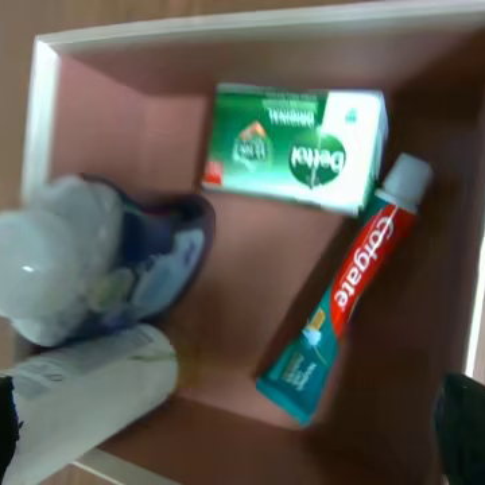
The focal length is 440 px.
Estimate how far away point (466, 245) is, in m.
0.195
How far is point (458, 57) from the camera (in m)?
0.163
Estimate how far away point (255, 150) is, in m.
0.212
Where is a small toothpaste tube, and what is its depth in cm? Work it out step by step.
Pixel: (291, 383)
Edges: (280, 406), (411, 157)
Span in pixels = √((411 − 280)² + (406 − 157)²) = 281 px
Real span ≈ 13.9 cm
Depth = focal length × real span / span in pixels = 440 × 13.9 / 281 = 21.8 cm
